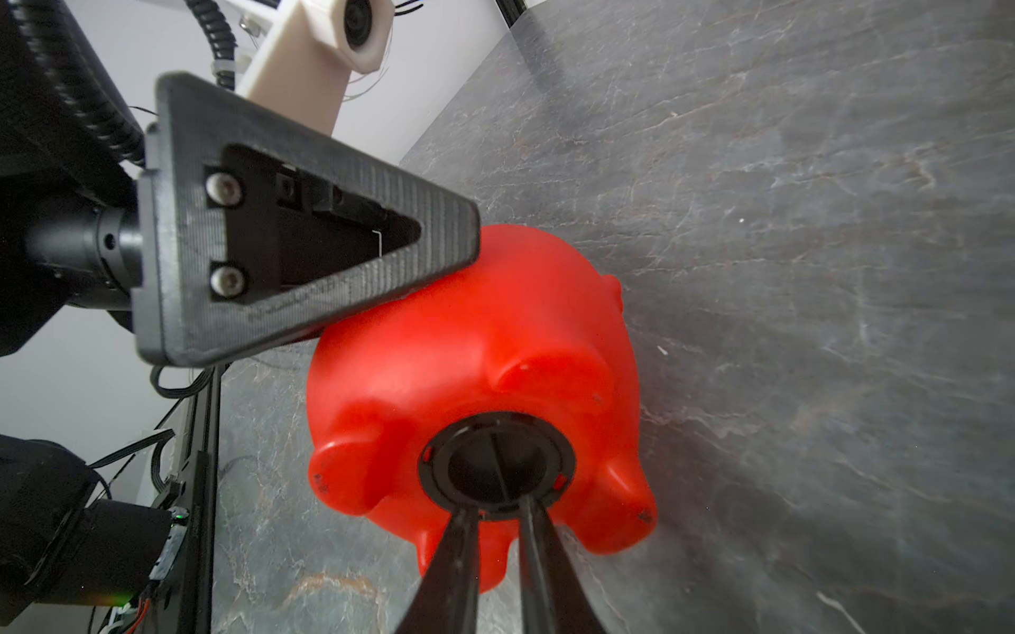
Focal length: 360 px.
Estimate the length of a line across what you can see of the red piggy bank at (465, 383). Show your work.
Actual size: about 8.9 cm
Edges: (445, 278), (502, 578)
Apparent size = sqrt((502 - 445)^2 + (578 - 278)^2) = 305 px
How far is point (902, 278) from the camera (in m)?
0.12
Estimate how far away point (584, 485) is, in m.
0.09
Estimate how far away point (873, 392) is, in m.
0.11
